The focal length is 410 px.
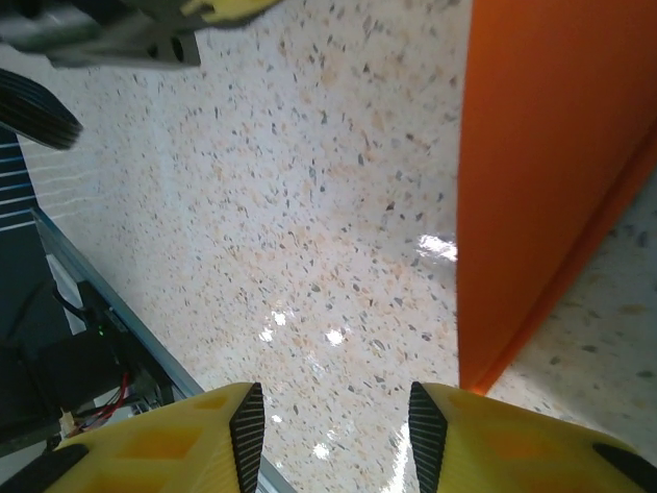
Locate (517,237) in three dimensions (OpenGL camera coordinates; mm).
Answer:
(39, 2, -84)

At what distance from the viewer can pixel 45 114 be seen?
3.81 inches

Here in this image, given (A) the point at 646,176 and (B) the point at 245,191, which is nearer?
(A) the point at 646,176

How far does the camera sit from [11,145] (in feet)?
1.76

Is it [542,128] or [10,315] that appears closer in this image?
[542,128]

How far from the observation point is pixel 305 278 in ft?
0.49

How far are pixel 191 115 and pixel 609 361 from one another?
0.17m

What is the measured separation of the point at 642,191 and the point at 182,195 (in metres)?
0.18

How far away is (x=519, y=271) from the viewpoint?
3.40 inches

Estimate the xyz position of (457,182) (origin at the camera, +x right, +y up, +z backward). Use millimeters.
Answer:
(30, 15, -93)

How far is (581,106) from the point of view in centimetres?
6.9

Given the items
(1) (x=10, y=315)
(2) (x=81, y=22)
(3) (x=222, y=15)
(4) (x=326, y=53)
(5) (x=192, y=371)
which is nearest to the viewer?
(2) (x=81, y=22)

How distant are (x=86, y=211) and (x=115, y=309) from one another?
10.1cm

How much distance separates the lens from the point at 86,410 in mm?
370

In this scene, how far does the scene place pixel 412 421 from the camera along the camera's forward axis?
90mm

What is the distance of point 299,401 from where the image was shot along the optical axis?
0.18 meters

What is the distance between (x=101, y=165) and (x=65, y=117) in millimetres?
205

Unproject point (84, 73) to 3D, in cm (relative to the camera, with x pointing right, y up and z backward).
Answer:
(-14.9, 10.6, -24.8)

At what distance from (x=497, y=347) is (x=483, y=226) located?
0.099 ft

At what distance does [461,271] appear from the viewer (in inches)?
3.84

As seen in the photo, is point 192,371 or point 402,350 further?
point 192,371

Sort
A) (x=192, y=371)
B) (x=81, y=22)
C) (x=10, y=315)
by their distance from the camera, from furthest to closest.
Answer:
1. (x=10, y=315)
2. (x=192, y=371)
3. (x=81, y=22)
